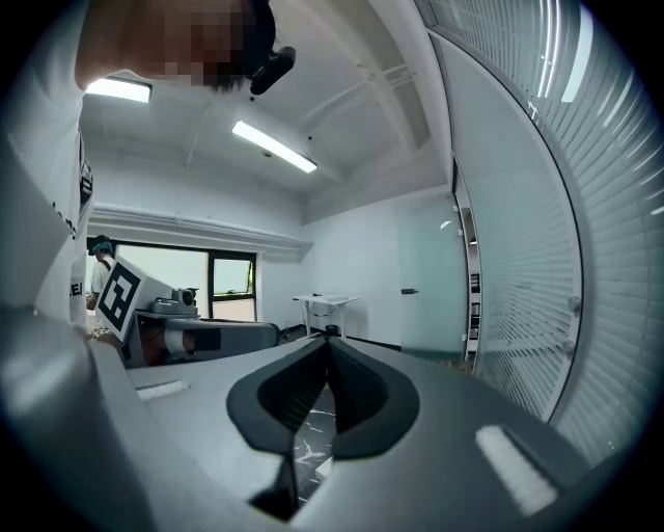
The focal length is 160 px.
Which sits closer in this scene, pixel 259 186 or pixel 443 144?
pixel 443 144

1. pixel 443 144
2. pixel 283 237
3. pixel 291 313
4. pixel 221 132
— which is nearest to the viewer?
pixel 443 144

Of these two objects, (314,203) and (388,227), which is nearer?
(388,227)

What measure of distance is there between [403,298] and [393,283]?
29.3cm

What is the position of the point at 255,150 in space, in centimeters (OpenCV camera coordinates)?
(-123.0, -185.8, 216.1)

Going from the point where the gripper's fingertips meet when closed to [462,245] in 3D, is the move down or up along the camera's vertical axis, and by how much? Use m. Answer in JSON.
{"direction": "up", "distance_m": 0.261}

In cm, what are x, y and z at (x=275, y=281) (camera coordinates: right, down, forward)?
(-116.2, 41.5, 326.4)

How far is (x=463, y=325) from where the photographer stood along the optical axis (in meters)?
1.608

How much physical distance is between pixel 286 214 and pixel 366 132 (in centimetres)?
230.9

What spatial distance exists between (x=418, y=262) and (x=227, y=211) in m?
3.187

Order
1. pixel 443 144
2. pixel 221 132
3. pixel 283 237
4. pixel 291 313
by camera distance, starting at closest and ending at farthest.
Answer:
pixel 443 144 < pixel 221 132 < pixel 283 237 < pixel 291 313

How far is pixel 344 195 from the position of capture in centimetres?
308.3

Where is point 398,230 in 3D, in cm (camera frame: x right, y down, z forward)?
(103.3, -47.1, 221.2)

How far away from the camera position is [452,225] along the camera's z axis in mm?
1761

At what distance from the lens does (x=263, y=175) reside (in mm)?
2812

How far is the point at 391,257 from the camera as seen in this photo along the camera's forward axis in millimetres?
2356

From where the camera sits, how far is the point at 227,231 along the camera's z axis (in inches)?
89.37

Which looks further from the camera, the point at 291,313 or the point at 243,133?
the point at 291,313

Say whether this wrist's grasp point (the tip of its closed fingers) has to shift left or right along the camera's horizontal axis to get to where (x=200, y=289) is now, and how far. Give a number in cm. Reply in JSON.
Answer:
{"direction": "left", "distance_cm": 229.6}

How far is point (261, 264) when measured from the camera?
306.6 centimetres

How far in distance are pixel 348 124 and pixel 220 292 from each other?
3.638 metres

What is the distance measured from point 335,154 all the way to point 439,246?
92.41 inches

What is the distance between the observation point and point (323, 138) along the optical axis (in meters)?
2.194

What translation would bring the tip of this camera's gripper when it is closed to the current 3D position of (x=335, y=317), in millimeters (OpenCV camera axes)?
(127, 1060, 2937)

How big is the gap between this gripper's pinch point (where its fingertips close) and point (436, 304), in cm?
230.3

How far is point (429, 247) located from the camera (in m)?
1.940

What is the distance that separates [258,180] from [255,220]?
0.885m
